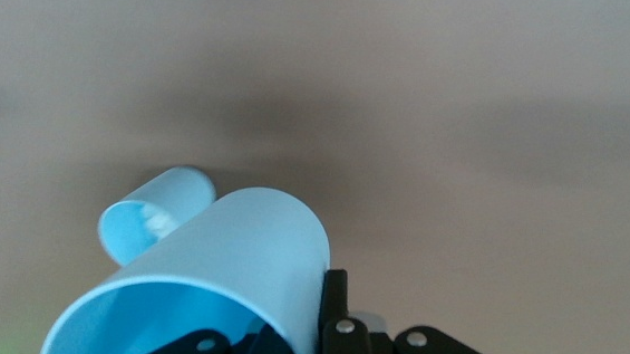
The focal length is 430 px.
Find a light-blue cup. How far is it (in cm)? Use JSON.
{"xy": [250, 259], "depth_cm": 12.3}
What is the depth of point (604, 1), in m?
0.325
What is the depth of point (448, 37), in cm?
34.8
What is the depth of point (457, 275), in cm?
43.1
